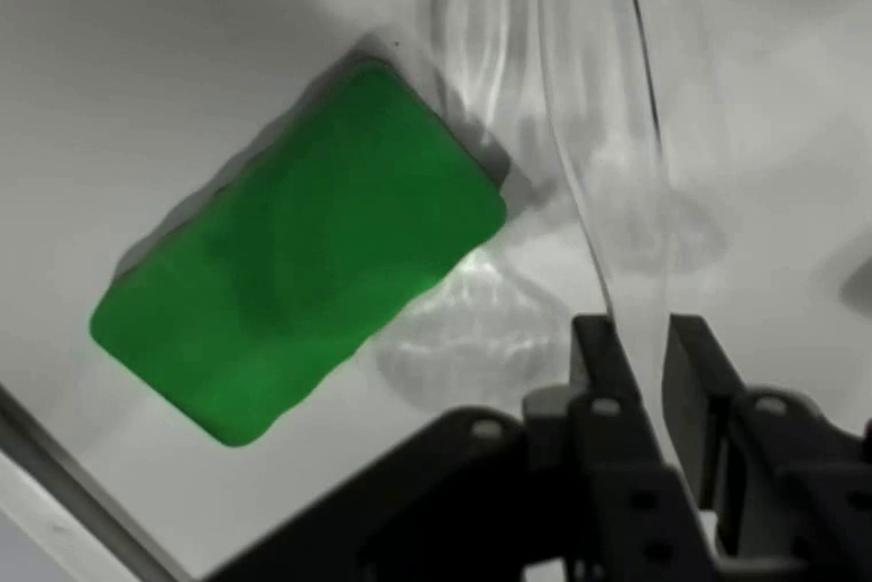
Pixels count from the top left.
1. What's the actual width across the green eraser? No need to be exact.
55 mm
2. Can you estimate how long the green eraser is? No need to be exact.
107 mm
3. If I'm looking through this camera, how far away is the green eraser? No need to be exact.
220 mm
